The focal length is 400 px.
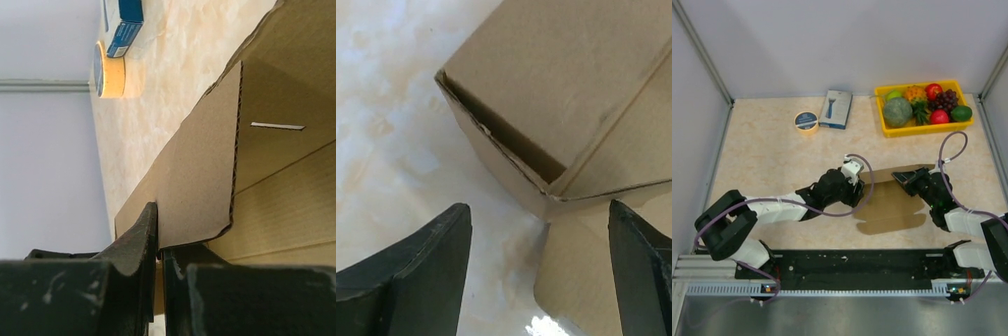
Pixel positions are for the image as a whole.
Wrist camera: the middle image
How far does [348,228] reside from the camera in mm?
201

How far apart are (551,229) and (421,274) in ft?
0.400

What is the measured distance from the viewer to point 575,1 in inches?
4.85

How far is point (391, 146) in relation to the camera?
0.207 m

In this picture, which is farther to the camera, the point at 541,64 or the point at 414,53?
the point at 414,53

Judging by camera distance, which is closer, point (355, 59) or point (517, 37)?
point (517, 37)

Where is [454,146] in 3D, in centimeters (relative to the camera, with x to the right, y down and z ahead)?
(-2.5, -1.1, 20.8)

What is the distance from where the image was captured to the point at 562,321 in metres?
0.200

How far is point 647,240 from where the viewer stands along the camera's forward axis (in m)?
0.100

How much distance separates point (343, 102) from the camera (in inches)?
8.22

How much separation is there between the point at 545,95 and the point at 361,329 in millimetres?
77

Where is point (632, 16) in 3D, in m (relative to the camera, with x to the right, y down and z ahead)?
(0.040, -0.047, 0.121)

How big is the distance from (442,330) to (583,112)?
0.236ft

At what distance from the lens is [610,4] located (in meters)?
0.122

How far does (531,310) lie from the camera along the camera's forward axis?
20.0 centimetres

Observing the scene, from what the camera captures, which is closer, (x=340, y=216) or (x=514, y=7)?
(x=514, y=7)

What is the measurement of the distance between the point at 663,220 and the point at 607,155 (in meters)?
0.046
